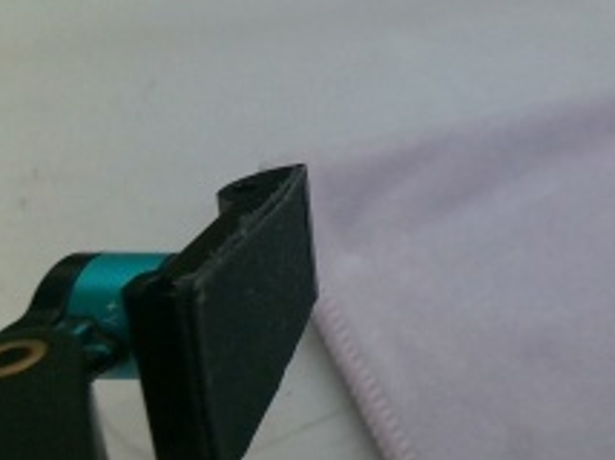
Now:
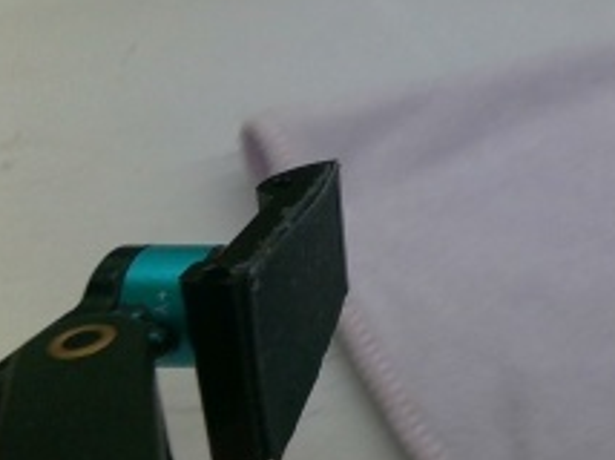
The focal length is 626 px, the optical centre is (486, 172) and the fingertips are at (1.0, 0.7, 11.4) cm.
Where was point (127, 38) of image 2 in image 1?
[147, 75]
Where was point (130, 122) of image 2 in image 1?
[146, 161]
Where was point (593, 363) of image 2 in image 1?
[603, 425]
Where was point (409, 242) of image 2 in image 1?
[420, 294]
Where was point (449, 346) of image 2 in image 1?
[458, 403]
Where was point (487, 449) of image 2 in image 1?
out of view
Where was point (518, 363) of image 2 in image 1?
[527, 422]
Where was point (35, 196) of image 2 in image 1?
[50, 235]
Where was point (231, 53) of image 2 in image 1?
[248, 93]
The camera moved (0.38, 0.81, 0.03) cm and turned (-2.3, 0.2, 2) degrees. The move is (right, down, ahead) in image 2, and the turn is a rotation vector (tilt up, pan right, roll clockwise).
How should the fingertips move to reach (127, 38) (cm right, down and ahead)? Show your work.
Match in image 1: (147, 75)
Lens distortion: small
With the camera's turn undone = (147, 75) rotated by (2.3, -0.2, -2) degrees = (138, 61)
Disparity in y = 61 - 38 = 23 px
Pixels from centre = 61 - 172 = -111 px
Depth = (focal length * move down - pixels from centre * move ahead) / disparity = (626 * 0.81 - (-111) * 0.03) / 23 = (507.06 - (-3.33)) / 23 = 510.39 / 23 = 22.2 cm
Right of the camera = (x - centre x) * depth / focal length = (127 - 486) * 22.2 / 626 = -12.7 cm
Down from the camera = (y - centre y) * depth / focal length = (38 - 172) * 22.2 / 626 = -4.8 cm
From the fingertips = (right, down, depth) - fingertips = (-12.7, -4.8, 22.2) - (1.0, 0.7, 11.4) = (-13.7, -5.5, 10.8) cm
Between the fingers? no
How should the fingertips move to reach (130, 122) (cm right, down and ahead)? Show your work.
Match in image 1: (146, 161)
Lens distortion: small
With the camera's turn undone = (146, 161) rotated by (2.3, -0.2, -2) degrees = (142, 148)
Disparity in y = 148 - 122 = 26 px
Pixels from centre = 148 - 172 = -24 px
Depth = (focal length * move down - pixels from centre * move ahead) / disparity = (626 * 0.81 - (-24) * 0.03) / 26 = (507.06 - (-0.72)) / 26 = 507.78 / 26 = 19.5 cm
Right of the camera = (x - centre x) * depth / focal length = (130 - 486) * 19.5 / 626 = -11.1 cm
Down from the camera = (y - centre y) * depth / focal length = (122 - 172) * 19.5 / 626 = -1.6 cm
From the fingertips = (right, down, depth) - fingertips = (-11.1, -1.6, 19.5) - (1.0, 0.7, 11.4) = (-12.1, -2.3, 8.1) cm
Between the fingers? no
